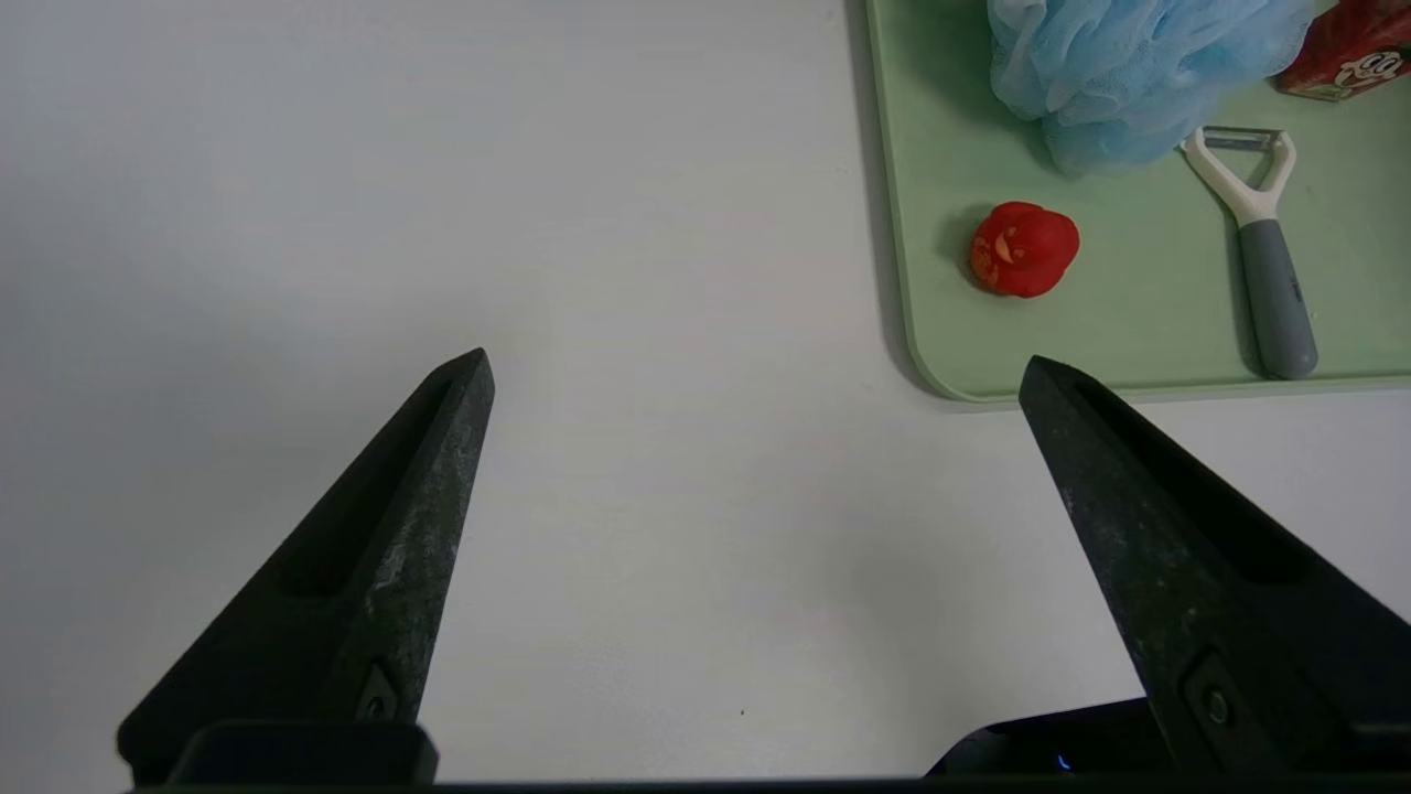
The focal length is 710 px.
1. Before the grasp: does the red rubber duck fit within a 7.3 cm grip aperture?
Yes
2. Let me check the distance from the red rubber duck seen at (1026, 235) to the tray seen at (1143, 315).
About 9.2 cm.
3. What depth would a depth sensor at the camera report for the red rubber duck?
32.5 cm from the camera.
